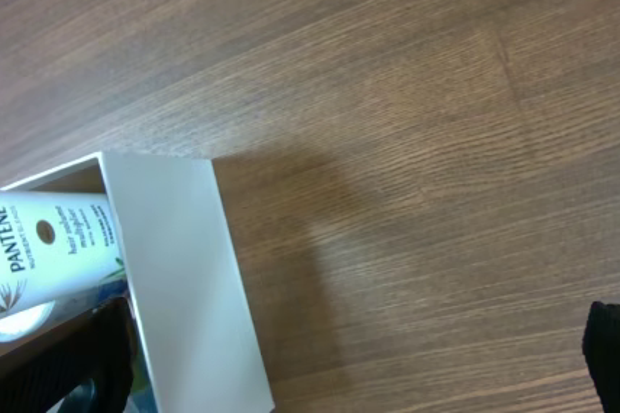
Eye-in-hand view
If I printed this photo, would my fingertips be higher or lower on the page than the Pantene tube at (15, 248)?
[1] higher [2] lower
[2]
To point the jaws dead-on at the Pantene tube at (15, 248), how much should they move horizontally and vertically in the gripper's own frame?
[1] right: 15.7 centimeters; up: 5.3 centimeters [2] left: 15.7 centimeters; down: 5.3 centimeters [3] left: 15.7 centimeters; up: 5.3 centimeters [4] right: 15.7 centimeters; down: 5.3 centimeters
[2]
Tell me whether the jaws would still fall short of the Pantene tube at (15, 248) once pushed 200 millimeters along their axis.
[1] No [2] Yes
[1]
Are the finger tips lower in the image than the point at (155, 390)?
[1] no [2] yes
[1]
